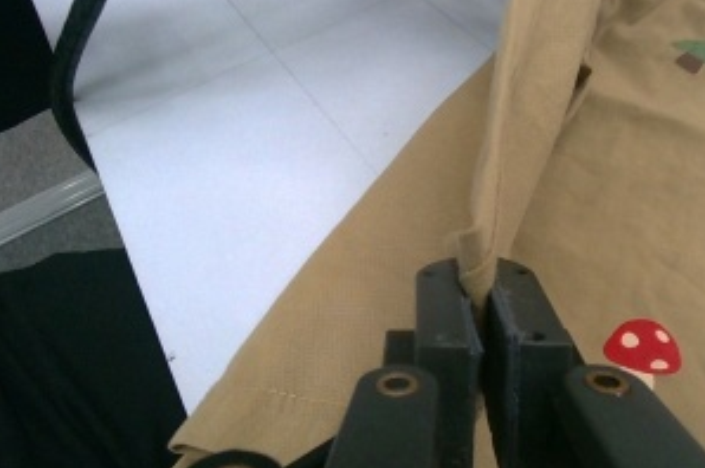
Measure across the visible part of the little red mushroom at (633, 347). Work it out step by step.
Actual size ≈ 2.4 cm
Opposite edges: (604, 347), (677, 347)
Size in the image = 677 − 604 = 73 px
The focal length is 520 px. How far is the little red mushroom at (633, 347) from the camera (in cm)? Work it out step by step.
Distance = focal length × actual size / size in the image = 520 × 2.4 / 73 = 17.1 cm
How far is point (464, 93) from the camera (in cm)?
24.8
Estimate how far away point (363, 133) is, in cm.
24.4
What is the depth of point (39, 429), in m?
0.274
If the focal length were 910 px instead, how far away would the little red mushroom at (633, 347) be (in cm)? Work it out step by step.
Distance = focal length × actual size / size in the image = 910 × 2.4 / 73 = 29.9 cm
